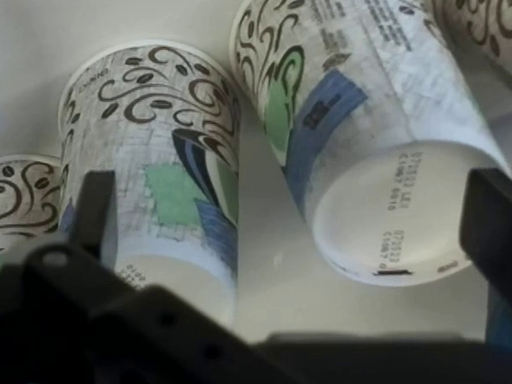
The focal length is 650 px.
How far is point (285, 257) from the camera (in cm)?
37.0
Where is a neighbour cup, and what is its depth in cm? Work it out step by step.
Position in the image: (347, 71)
Opposite edges: (279, 161), (461, 75)
Size in pixels = √((461 - 279)² + (161 - 75)²) = 201 px
True size ≈ 6.4 cm
Distance = focal length · true size / size in pixels = 650 · 6.4 / 201 = 20.7 cm
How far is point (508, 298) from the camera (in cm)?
14.0
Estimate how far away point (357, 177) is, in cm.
18.4
